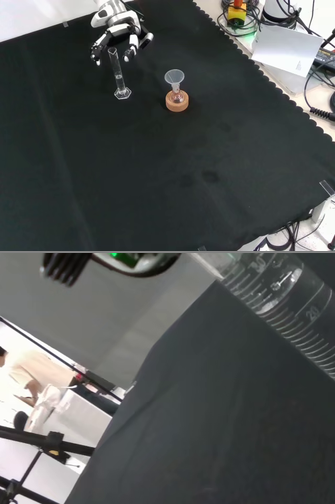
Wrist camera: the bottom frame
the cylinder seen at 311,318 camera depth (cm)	16
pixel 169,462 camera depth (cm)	41
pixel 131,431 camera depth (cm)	64
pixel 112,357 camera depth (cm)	219
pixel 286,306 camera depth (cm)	16
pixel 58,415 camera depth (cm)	267
